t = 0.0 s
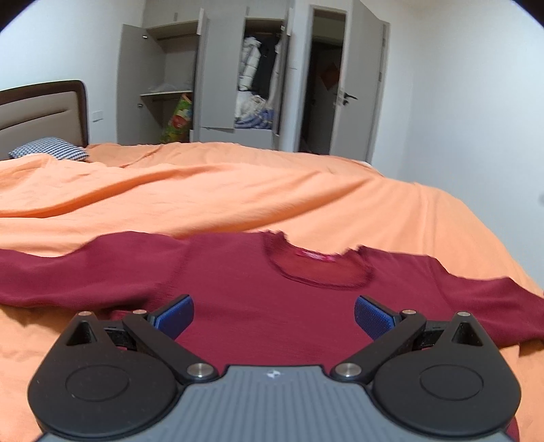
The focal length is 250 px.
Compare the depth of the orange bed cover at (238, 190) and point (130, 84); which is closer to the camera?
the orange bed cover at (238, 190)
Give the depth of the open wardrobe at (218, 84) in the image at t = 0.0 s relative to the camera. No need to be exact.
2.4 m
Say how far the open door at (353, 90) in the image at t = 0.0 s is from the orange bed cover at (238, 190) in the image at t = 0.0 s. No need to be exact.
2.1 m
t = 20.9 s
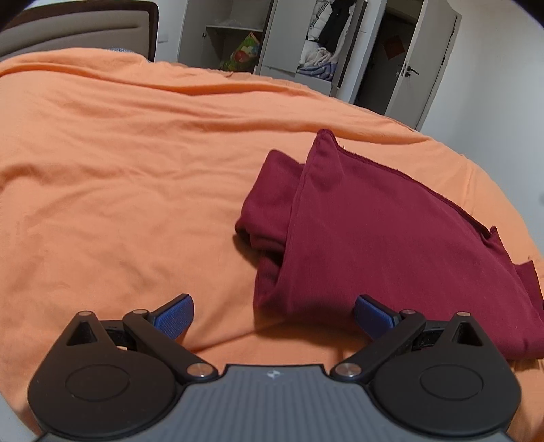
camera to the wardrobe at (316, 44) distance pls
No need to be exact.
2.2 m
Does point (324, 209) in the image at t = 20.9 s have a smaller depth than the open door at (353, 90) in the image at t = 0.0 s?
yes
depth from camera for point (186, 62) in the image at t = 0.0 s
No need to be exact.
2.7 m
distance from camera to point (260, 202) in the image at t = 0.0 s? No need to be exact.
0.5 m
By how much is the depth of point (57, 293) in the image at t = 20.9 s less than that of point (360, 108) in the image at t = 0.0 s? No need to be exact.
2.1 m
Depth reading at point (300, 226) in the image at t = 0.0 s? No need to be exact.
0.4 m
